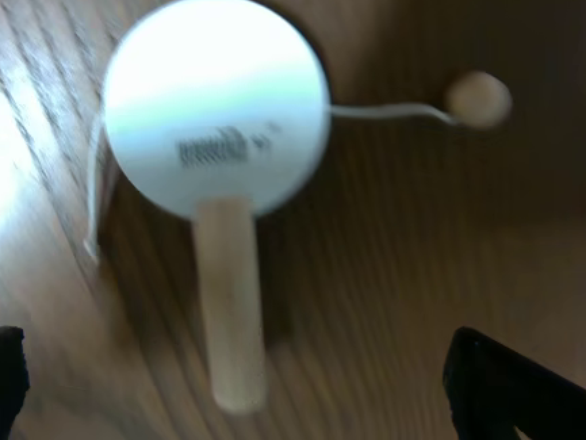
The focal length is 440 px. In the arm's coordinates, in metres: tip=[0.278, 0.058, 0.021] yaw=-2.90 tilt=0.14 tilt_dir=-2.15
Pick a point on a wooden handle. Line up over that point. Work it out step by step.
Wooden handle: at (223, 232)
Going straight down, the gripper lands at: (218, 303)
Offset right in the picture ≈ 0.001 m
Offset up in the picture ≈ 0.020 m
Picture right, in the arm's axes = (cos(yaw), sin(yaw)) = (cos(-2.90), sin(-2.90)) = (-0.971, -0.239)
Picture up, in the arm's axes = (-sin(yaw), cos(yaw)) = (0.239, -0.971)
Move = offset right × picture right + offset up × picture up = 0.001 × (-0.971, -0.239) + 0.020 × (0.239, -0.971) = (0.004, -0.020) m
Goal = tip + move = (0.278, 0.058) + (0.004, -0.020) = (0.282, 0.038) m
Length of the move = √(0.004² + (-0.020)²) = 0.02040 m
Lined up before moving (within 0.02 m)? 0.02040 ≥ 0.02, so no
